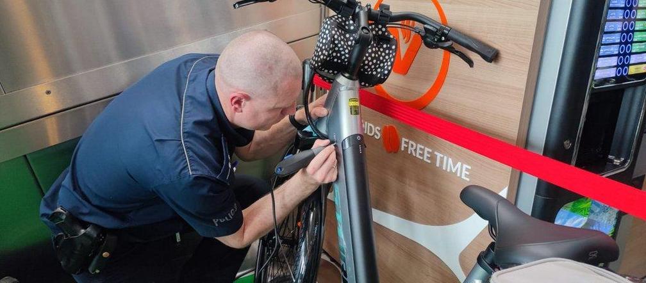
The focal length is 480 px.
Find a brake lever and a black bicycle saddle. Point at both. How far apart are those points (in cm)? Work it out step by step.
Brake lever: pixel (447, 48), depth ~ 108.8 cm
Black bicycle saddle: pixel (535, 233), depth ~ 83.0 cm
Gap across the image ~ 38.2 cm
Depth gap = 108.8 - 83.0 = 25.8 cm
Total distance = sqrt(gap across the image**2 + depth gap**2) = sqrt(38.2**2 + 25.8**2) = 46.1 cm
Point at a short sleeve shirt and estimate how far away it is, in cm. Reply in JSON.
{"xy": [157, 156], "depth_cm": 106.0}
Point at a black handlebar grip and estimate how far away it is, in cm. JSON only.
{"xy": [473, 45], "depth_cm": 104.3}
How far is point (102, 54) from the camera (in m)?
1.375
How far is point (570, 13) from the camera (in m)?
0.940
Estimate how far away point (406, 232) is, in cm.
144.4
